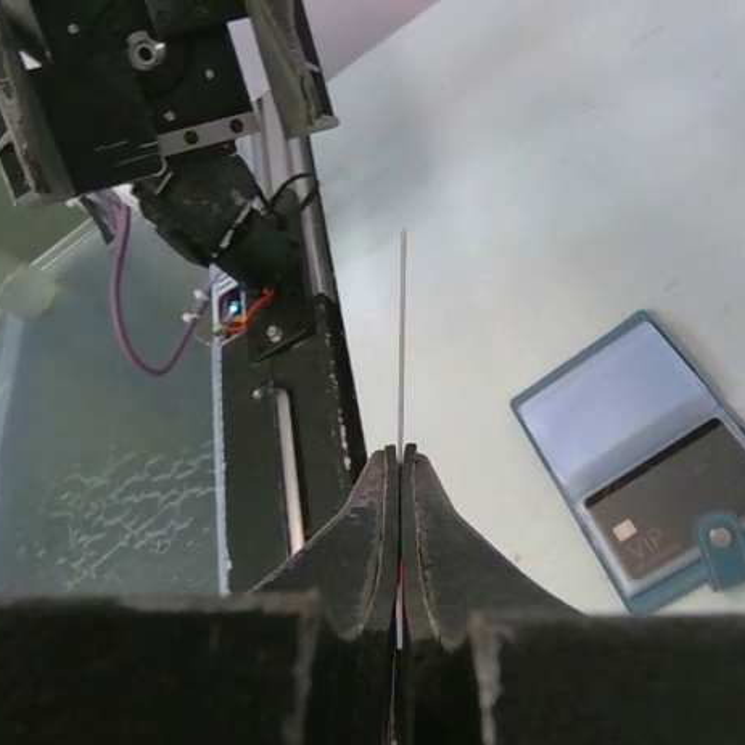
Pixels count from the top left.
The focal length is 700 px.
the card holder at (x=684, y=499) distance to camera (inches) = 14.3
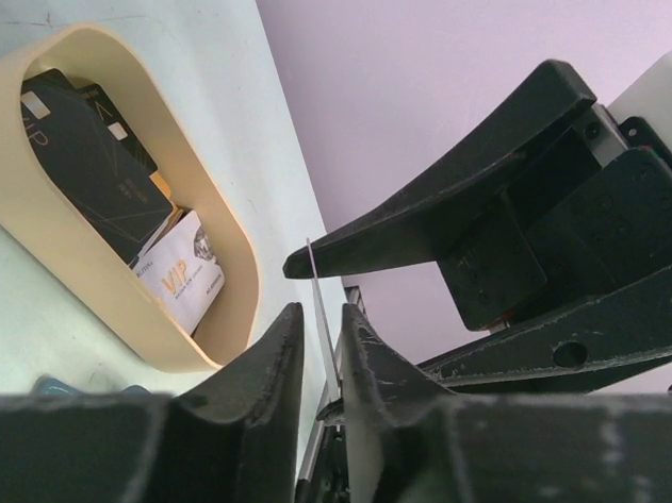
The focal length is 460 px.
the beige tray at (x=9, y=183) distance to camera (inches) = 6.7
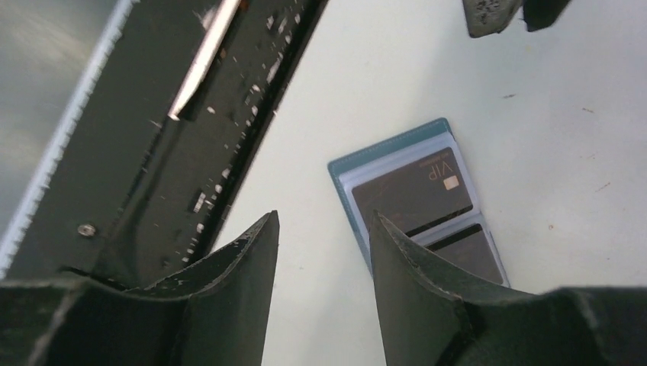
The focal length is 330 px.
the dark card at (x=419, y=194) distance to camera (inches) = 10.0
